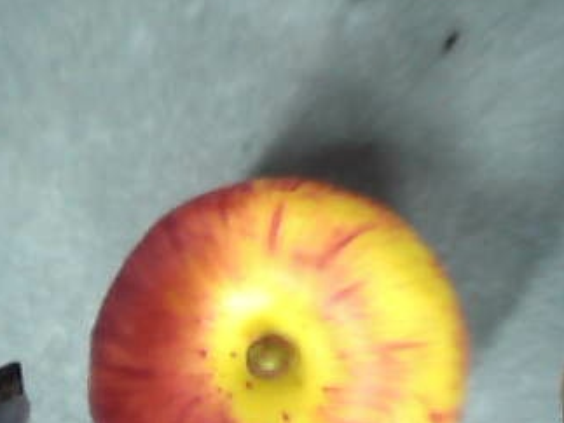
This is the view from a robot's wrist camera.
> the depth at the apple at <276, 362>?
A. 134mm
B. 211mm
A
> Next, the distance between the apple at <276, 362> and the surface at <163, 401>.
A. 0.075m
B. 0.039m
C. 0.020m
C
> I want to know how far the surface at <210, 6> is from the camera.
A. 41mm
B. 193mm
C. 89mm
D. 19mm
B
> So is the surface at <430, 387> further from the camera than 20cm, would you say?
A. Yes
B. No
B
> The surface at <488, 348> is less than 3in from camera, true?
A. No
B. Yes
A
